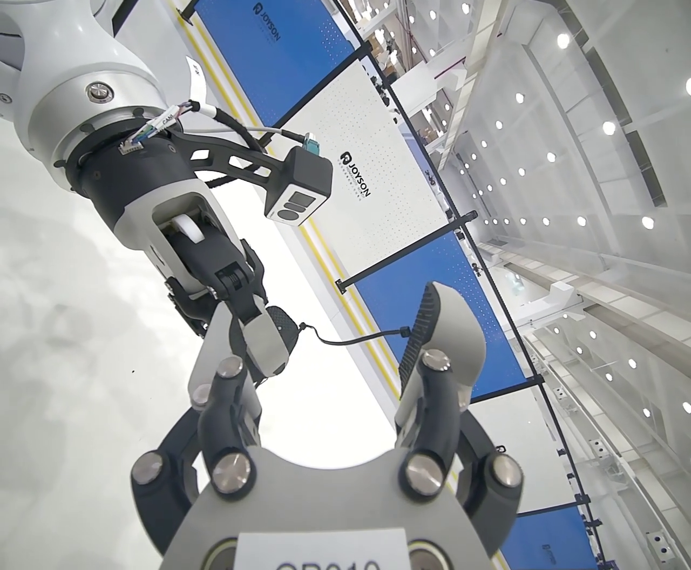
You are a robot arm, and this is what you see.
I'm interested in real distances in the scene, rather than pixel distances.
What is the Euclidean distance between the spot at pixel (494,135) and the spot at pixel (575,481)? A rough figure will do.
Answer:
About 572 cm apart.
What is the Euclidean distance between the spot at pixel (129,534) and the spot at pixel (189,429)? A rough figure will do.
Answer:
About 24 cm apart.
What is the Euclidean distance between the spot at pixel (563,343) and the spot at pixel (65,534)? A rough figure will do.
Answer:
About 682 cm apart.
